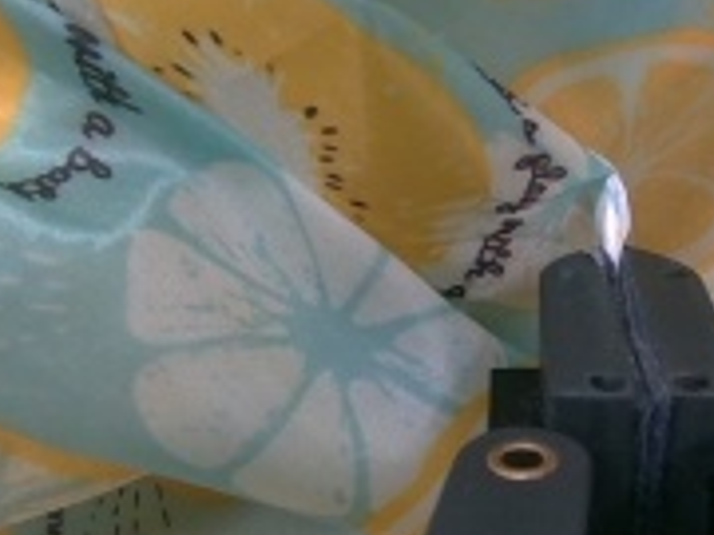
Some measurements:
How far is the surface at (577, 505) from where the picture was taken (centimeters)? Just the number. 6.3
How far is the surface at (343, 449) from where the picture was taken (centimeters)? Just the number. 12.3
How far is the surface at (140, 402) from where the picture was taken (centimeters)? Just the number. 12.0
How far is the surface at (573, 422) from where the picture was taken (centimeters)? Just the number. 7.6
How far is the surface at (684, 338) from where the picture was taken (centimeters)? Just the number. 8.3
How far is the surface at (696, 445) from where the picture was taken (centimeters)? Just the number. 7.4
